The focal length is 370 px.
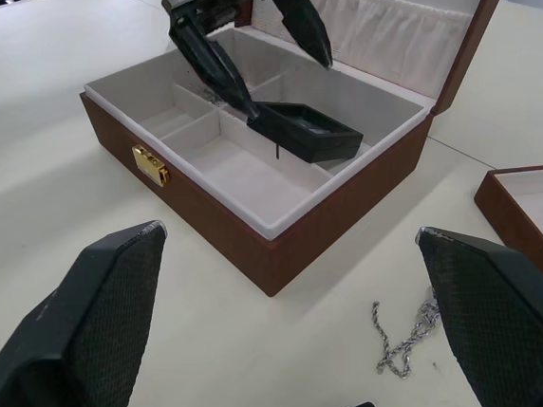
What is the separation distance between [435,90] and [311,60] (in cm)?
10.4

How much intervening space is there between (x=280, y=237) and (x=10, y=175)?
0.255 meters

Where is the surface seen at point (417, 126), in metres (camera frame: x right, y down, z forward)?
(0.102, -0.054, 0.262)

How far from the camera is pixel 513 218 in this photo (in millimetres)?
239

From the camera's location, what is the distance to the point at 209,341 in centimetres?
20.7

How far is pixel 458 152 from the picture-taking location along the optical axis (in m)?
0.324

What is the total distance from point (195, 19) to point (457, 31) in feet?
0.586

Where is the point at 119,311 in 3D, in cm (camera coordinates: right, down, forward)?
(-2.9, 2.1, 7.0)

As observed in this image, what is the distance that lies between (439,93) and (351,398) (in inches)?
8.72

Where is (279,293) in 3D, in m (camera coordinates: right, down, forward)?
(0.005, 0.056, 0.228)

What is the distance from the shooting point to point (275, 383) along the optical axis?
0.192 metres

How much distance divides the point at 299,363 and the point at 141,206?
164 millimetres

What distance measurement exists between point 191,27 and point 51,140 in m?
0.191

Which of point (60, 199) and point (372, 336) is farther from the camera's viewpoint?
point (60, 199)

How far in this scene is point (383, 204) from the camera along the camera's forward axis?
0.918ft

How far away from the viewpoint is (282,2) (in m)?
0.294

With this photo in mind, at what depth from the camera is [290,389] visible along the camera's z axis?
18.9 cm

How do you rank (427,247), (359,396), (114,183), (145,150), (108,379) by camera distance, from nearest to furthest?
(108,379) < (427,247) < (359,396) < (145,150) < (114,183)

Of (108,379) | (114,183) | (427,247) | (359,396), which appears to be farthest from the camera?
(114,183)

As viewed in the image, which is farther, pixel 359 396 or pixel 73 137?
pixel 73 137

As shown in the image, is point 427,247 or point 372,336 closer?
point 427,247

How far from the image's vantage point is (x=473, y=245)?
0.080m

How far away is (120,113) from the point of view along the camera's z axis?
267 mm
